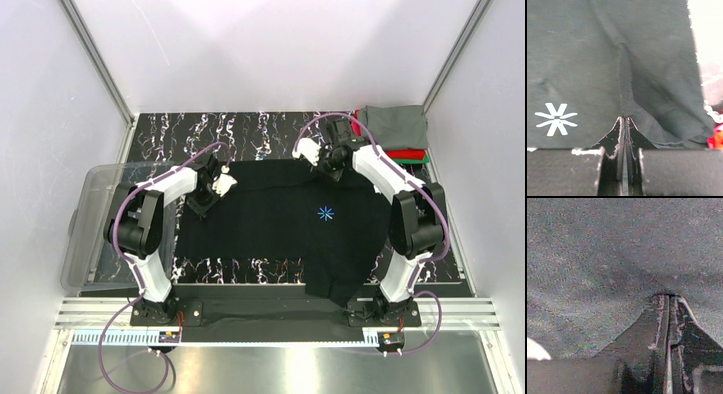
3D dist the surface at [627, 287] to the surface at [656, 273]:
1.5 centimeters
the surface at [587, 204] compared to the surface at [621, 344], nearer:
the surface at [621, 344]
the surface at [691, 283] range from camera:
14.0 centimeters
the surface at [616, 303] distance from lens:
15.7 centimeters
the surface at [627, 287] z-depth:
14.8 centimeters
